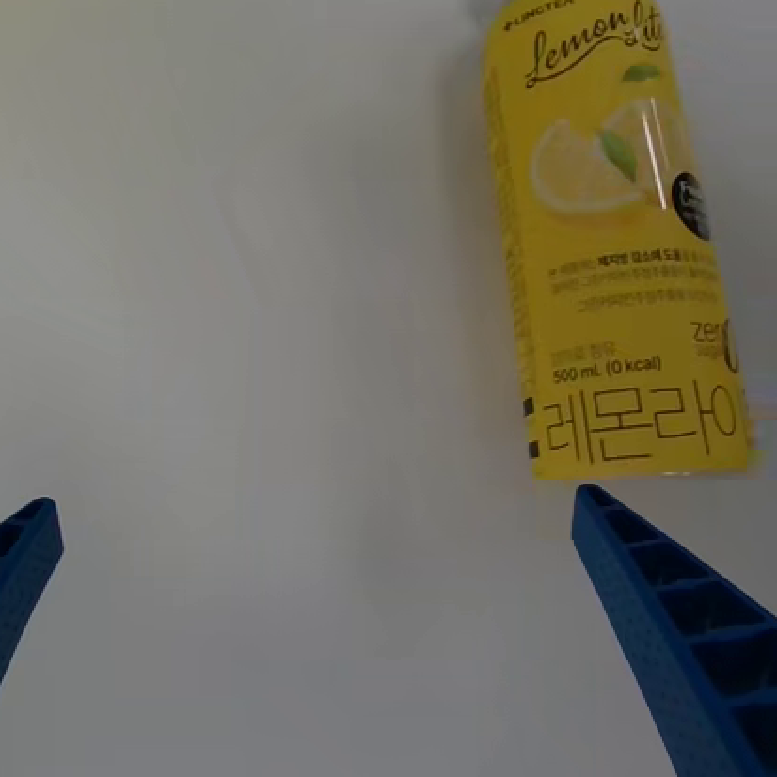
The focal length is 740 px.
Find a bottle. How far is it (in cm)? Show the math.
Location: (621, 322)
Edges: (499, 202), (698, 177)
Size in the image = sqrt((698 - 499)^2 + (202 - 177)^2) = 201 px
Actual size ≈ 6.0 cm
Distance = focal length * actual size / size in the image = 740 * 6.0 / 201 = 22.1 cm
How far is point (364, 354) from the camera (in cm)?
26.3
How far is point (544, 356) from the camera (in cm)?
22.0
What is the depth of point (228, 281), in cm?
27.6
